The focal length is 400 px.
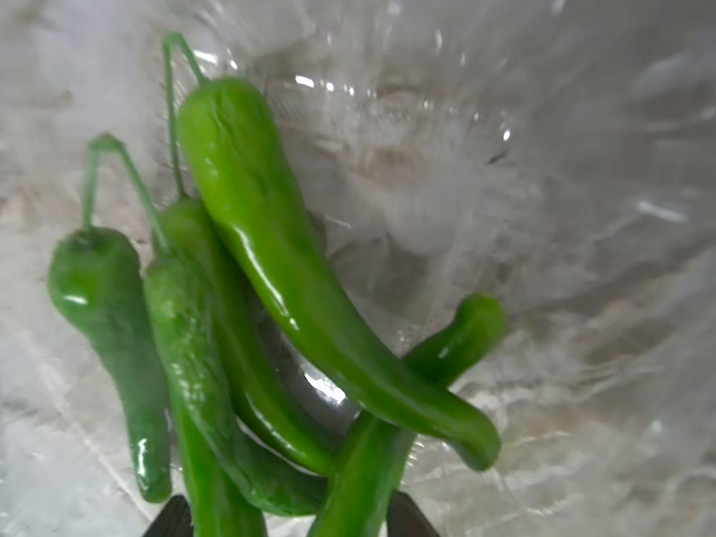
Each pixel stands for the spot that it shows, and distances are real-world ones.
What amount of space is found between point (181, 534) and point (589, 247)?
118 millimetres

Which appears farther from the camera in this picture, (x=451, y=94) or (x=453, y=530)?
(x=453, y=530)

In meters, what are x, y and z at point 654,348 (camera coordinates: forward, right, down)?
(0.122, 0.078, 0.021)

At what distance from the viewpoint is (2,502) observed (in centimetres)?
15.7

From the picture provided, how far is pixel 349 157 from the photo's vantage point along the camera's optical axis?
10.9 cm

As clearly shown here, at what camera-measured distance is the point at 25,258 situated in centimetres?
12.0

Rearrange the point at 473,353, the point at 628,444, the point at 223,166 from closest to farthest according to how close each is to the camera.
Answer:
the point at 223,166 < the point at 473,353 < the point at 628,444

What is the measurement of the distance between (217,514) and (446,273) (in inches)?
3.29

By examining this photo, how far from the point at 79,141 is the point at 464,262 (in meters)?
0.12

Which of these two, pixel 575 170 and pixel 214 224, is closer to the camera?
pixel 214 224

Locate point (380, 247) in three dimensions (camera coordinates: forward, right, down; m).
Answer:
(0.116, 0.005, -0.005)

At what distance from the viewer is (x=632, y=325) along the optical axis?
0.396 ft

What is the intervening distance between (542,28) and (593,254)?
0.173ft

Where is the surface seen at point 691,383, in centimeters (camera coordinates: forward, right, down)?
(12.5, 8.9, 3.0)

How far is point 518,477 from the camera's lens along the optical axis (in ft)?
0.45

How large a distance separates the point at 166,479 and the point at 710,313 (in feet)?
0.50

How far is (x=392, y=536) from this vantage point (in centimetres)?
9.1

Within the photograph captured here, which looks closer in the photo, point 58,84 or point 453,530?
point 58,84

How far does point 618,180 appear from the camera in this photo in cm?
11.0

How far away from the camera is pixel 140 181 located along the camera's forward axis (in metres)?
0.11

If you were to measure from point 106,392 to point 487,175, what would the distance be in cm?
14.4

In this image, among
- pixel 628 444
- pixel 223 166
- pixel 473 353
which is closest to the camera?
pixel 223 166

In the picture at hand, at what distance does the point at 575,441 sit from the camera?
132 millimetres
